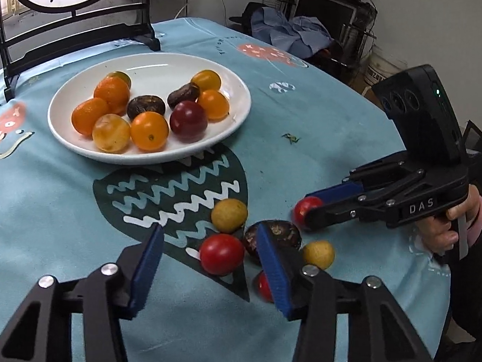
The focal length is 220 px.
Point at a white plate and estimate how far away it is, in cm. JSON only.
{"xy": [155, 73], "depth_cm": 33.5}
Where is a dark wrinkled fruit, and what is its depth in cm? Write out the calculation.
Pixel: (190, 92)
Edges: (167, 100), (199, 89)
Apparent size = √((199 − 167)² + (100 − 89)²) = 34 px
True size ≈ 3.9 cm
Distance from the camera = focal length × true size / apparent size = 220 × 3.9 / 34 = 25.2 cm
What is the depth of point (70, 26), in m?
0.731
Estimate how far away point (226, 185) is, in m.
0.211
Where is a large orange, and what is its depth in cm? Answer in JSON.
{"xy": [113, 90], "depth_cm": 22.9}
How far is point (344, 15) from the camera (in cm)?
95.0
